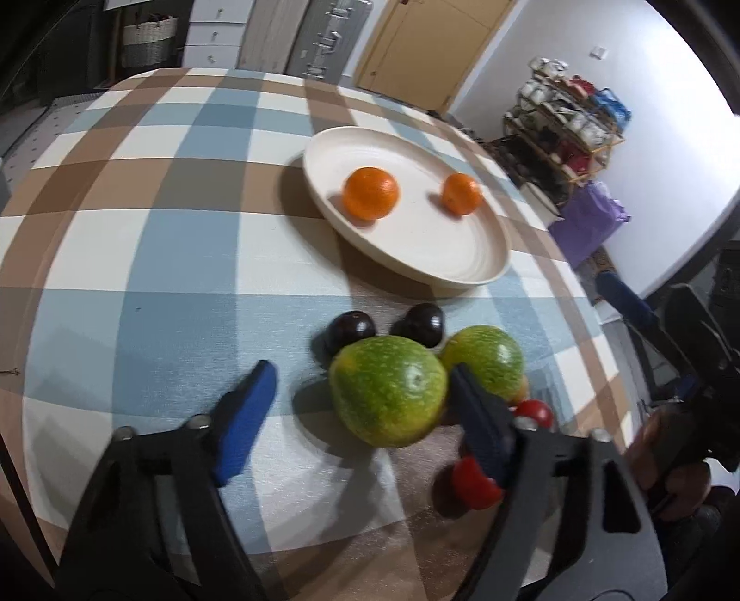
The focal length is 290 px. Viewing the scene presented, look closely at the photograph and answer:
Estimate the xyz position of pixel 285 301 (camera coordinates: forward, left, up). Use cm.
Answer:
(14.9, 4.1, -0.6)

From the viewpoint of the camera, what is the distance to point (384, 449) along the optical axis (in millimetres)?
123

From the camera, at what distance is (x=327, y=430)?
0.119 m

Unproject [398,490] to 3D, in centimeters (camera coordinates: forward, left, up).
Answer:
(11.3, -1.8, -9.8)

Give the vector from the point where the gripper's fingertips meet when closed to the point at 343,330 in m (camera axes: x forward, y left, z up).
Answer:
(0.000, 0.009, 0.016)

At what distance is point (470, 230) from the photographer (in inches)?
10.45

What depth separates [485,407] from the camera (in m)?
0.079

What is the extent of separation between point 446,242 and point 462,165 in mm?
229

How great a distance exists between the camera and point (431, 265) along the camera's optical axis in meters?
0.208

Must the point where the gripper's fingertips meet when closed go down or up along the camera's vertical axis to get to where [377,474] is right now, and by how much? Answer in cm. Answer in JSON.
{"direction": "down", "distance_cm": 5.3}

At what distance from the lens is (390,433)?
0.095 metres

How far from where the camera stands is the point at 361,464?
0.115m

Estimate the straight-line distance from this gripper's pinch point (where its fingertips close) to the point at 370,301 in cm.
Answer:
5.0

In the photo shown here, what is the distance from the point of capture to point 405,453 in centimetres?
12.6

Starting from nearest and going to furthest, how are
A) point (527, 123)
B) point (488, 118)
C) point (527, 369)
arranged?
1. point (527, 369)
2. point (527, 123)
3. point (488, 118)

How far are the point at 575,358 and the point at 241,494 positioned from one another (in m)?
0.316

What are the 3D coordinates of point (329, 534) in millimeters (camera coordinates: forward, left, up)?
(90, 14, -107)

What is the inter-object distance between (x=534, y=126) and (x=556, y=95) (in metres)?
0.272

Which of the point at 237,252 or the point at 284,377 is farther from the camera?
the point at 237,252

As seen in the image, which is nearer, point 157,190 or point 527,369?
point 157,190

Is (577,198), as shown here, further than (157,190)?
Yes

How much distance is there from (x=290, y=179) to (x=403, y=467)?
212 millimetres

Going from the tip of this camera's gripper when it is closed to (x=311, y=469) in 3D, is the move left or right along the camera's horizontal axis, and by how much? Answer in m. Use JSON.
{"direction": "left", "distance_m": 0.022}

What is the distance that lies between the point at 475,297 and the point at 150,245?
23.3cm

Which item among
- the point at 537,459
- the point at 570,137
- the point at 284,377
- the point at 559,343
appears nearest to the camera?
the point at 537,459

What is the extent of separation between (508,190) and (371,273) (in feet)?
1.232

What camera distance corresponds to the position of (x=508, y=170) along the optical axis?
4.632 feet
